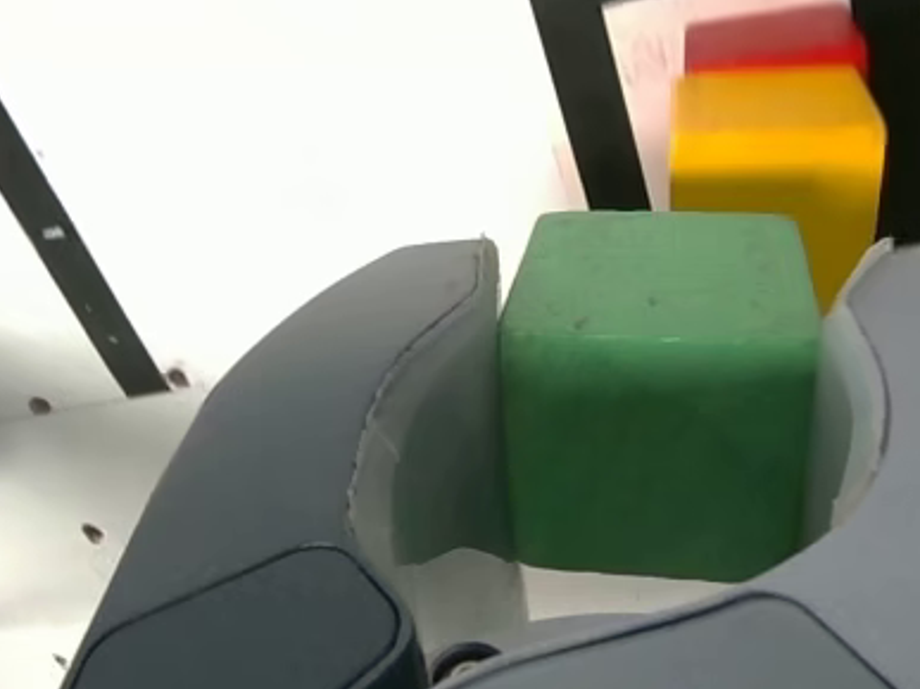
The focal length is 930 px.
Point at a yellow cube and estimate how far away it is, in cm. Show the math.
Location: (778, 181)
Edges: (671, 187), (878, 187)
Span in pixels = 878 − 671 = 207 px
True span ≈ 3.9 cm
Distance = focal length × true span / span in pixels = 930 × 3.9 / 207 = 17.5 cm
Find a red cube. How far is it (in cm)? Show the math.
Location: (773, 39)
Edges: (685, 36), (861, 36)
Span in pixels = 861 − 685 = 176 px
True span ≈ 4.4 cm
Distance = focal length × true span / span in pixels = 930 × 4.4 / 176 = 23.3 cm
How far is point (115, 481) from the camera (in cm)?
37.4
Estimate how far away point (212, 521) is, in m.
0.079
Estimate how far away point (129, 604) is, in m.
0.073
